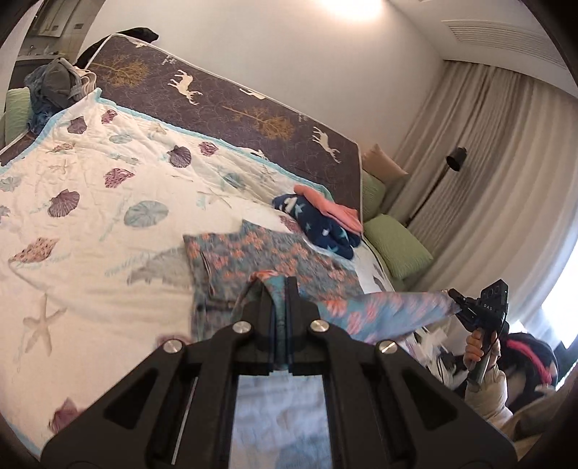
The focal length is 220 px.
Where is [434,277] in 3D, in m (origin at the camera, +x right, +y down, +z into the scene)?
(1.037, 0.341, 1.203)

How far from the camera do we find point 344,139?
1.50m

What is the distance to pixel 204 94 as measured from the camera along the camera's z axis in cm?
103.9

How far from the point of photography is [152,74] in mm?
860

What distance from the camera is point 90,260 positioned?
0.29 m

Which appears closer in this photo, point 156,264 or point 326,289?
point 156,264

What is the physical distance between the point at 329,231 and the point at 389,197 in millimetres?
1315

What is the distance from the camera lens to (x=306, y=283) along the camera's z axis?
1.519 feet

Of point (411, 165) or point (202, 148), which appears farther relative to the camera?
point (411, 165)

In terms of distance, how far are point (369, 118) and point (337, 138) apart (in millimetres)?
383

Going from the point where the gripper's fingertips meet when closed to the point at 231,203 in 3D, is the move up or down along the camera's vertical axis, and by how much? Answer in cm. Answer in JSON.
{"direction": "up", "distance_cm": 10.5}

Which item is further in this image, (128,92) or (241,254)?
(128,92)

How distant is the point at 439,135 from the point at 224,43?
1707mm

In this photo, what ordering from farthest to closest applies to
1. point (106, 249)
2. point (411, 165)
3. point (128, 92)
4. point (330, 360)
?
point (411, 165) → point (128, 92) → point (106, 249) → point (330, 360)

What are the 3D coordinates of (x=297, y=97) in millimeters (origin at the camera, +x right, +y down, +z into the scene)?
(122, -894, 1345)

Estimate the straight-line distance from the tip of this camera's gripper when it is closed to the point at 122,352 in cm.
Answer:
23.2

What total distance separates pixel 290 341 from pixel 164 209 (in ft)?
1.57

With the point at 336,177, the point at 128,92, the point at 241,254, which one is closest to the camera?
the point at 241,254

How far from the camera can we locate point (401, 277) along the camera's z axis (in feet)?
3.72

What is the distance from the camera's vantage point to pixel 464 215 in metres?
1.09

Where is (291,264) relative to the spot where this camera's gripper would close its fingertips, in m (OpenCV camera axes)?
(0.027, 0.050, 0.375)

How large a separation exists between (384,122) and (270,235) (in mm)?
1607

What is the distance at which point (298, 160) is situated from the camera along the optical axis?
125.0cm

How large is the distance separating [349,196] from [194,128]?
39.76 inches

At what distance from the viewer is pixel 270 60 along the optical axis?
115.9cm

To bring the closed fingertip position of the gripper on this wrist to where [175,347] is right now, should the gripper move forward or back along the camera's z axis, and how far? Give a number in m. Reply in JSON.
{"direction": "back", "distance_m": 0.067}

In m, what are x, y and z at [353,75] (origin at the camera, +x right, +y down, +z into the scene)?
(0.549, -1.137, 1.313)
